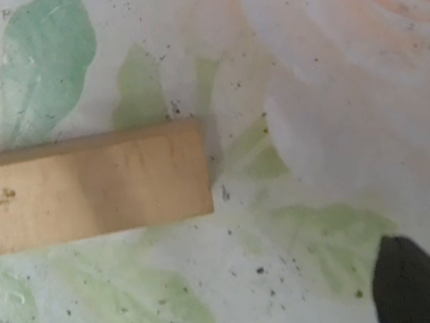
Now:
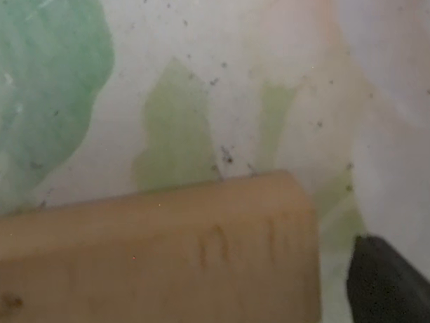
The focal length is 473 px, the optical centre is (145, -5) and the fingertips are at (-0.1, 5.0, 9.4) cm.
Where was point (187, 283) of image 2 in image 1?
[119, 181]
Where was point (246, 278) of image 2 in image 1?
[157, 178]
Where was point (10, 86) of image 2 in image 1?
[32, 65]
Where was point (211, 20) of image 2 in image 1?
[157, 16]
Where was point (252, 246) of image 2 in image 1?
[159, 156]
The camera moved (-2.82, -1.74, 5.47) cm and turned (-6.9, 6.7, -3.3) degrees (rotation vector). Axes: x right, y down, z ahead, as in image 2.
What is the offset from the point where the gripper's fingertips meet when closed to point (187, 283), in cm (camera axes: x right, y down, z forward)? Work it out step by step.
In image 1: (119, 181)
Lens distortion: small
Without the rotation = (119, 181) rotated by (6.9, -6.7, 3.3) degrees = (56, 117)
Disparity in y = 117 - 283 = -166 px
Pixels from centre = 117 - (-5) = 122 px
Depth = (focal length * move down - pixels from centre * move ahead) / disparity = (473 * (-1.74) - 122 * 5.47) / (-166) = (-823.02 - 667.34) / (-166) = -1490.36 / (-166) = 9.0 cm
Right of the camera ≈ 0.8 cm
Down from the camera ≈ 5.1 cm
From the fingertips = (right, down, depth) - fingertips = (0.8, 5.1, 9.0) - (-0.1, 5.0, 9.4) = (0.9, 0.1, -0.4) cm
Between the fingers? yes
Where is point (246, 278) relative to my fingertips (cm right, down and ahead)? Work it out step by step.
In image 1: (157, 178)
Lens distortion: small
Without the rotation = (157, 178) rotated by (6.9, -6.7, 3.3) degrees = (93, 115)
Disparity in y = 115 - 278 = -163 px
Pixels from centre = 115 - (-5) = 120 px
Depth = (focal length * move down - pixels from centre * move ahead) / disparity = (473 * (-1.74) - 120 * 5.47) / (-163) = (-823.02 - 656.4) / (-163) = -1479.42 / (-163) = 9.1 cm
Right of the camera ≈ 1.9 cm
Down from the camera ≈ 5.1 cm
From the fingertips = (right, down, depth) - fingertips = (1.9, 5.1, 9.1) - (-0.1, 5.0, 9.4) = (2.0, 0.1, -0.3) cm
Between the fingers? maybe
